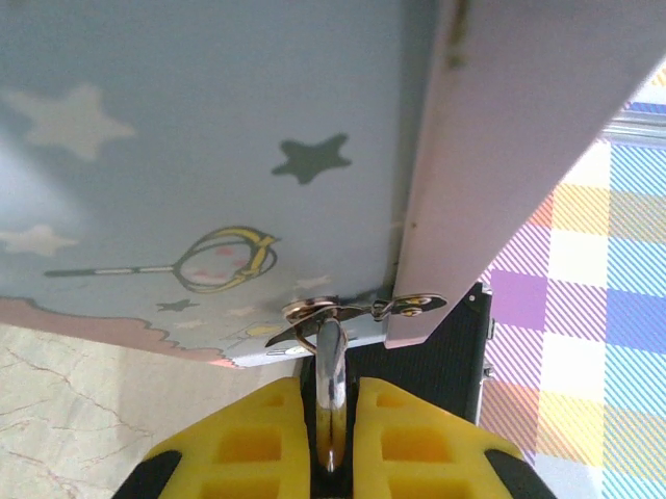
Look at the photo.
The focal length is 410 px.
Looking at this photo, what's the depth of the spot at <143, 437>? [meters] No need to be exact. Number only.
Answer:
0.19
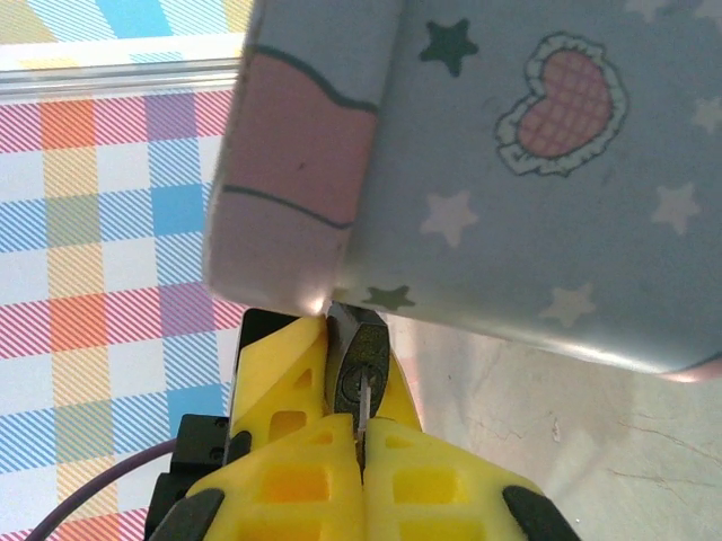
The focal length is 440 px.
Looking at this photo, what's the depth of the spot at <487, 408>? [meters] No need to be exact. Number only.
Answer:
0.26
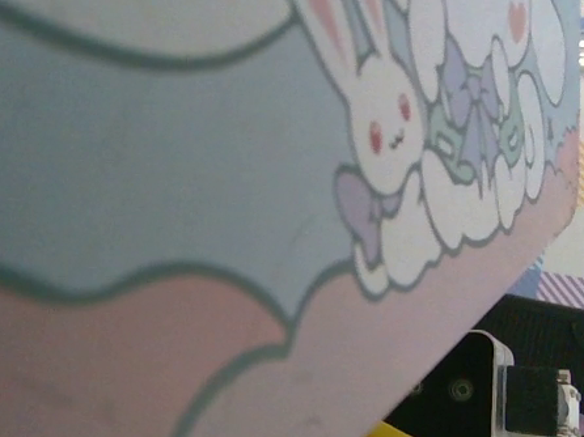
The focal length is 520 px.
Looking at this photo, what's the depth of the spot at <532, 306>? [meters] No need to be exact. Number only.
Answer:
0.44
